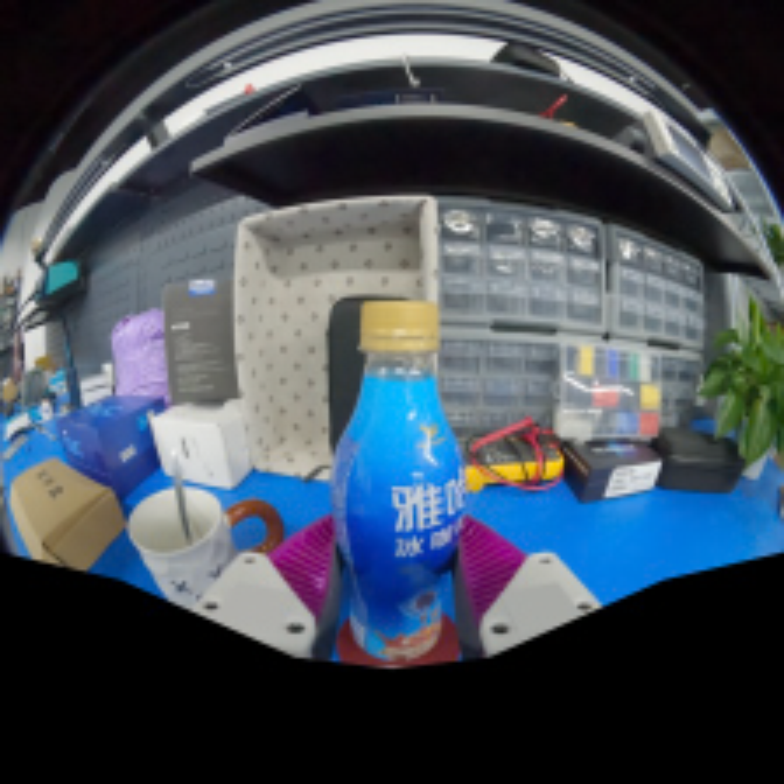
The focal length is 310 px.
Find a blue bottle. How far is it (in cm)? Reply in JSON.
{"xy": [397, 474], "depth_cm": 9.3}
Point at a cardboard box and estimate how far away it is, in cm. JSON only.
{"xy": [211, 442], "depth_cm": 33.7}
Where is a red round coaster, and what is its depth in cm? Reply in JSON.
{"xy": [446, 638], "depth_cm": 16.1}
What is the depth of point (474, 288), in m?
0.399
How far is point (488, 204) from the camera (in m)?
0.356
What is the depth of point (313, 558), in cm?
9.8
